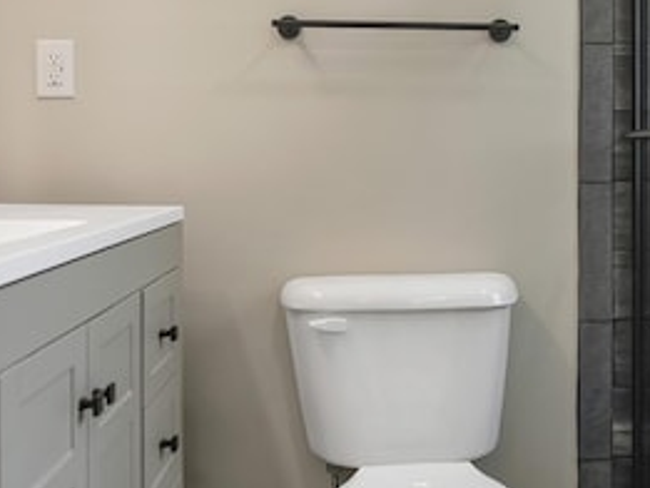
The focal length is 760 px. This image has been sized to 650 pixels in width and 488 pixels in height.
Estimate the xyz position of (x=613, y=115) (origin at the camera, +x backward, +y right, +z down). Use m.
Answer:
(-1.72, 0.69, -0.31)

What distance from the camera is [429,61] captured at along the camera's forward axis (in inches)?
68.5

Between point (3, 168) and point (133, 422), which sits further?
point (3, 168)

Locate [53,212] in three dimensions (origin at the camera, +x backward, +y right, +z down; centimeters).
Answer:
(-148, -50, -6)

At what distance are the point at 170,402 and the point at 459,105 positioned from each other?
91cm

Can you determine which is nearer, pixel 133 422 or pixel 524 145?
pixel 133 422

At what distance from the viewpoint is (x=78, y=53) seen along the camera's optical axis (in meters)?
1.80

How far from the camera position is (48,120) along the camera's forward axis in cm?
182

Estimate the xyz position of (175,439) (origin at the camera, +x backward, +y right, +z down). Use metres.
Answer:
(-1.59, -0.29, 0.39)

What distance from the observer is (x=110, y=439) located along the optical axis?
1.23 m

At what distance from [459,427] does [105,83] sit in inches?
43.8

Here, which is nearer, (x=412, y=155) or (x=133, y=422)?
(x=133, y=422)

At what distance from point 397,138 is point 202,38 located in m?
0.51

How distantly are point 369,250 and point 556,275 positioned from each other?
45 cm

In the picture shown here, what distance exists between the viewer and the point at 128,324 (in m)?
1.31

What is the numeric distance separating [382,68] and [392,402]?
757 millimetres

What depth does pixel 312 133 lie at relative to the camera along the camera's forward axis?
69.7 inches

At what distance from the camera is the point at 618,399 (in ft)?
5.79

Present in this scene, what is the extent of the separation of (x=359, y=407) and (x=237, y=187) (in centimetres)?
58

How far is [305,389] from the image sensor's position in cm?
165

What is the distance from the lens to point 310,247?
1790 mm
